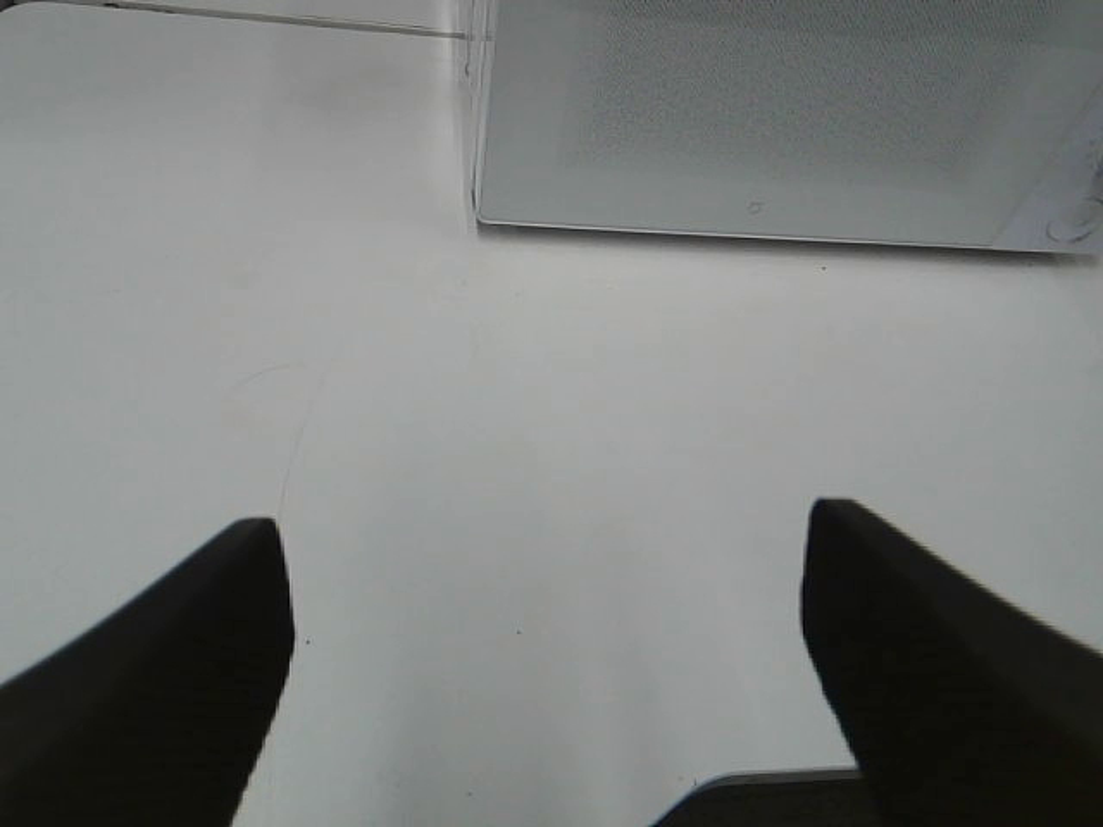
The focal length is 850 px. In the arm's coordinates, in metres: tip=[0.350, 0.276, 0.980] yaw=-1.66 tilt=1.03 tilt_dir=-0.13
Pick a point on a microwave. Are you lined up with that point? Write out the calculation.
Microwave: pixel (759, 112)
Going straight down, the gripper lands: below the picture
Gap right in the picture ≈ 0.132 m
Gap up in the picture ≈ 0.357 m
Picture right, in the arm's axes = (cos(yaw), sin(yaw)) = (cos(-1.66), sin(-1.66)) = (-0.089, -0.996)
Picture up, in the arm's axes = (-sin(yaw), cos(yaw)) = (0.996, -0.089)
Move = gap right × picture right + gap up × picture up = 0.132 × (-0.089, -0.996) + 0.357 × (0.996, -0.089) = (0.344, -0.163) m
Goal = tip + move = (0.350, 0.276) + (0.344, -0.163) = (0.694, 0.113) m
Length of the move = √(0.344² + (-0.163)²) = 0.381 m
Lined up (within 0.02 m)? 0.381 ≥ 0.02, so no
